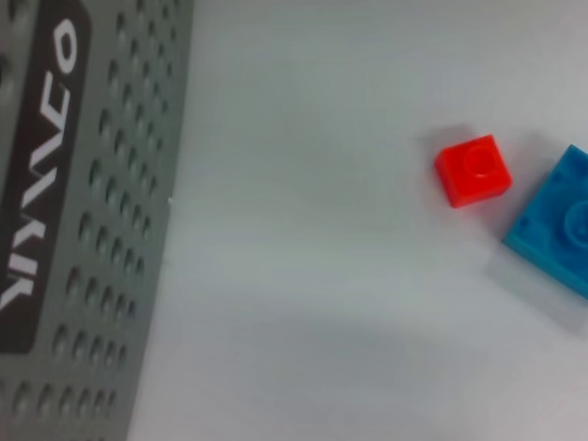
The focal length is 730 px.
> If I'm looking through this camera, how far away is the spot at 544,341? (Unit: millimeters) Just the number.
202
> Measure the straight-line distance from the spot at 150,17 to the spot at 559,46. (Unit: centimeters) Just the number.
12.6
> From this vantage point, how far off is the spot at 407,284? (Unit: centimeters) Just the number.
20.7
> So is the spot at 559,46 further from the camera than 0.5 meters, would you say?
no
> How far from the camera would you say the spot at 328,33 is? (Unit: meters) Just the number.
0.226
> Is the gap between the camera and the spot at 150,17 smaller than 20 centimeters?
yes
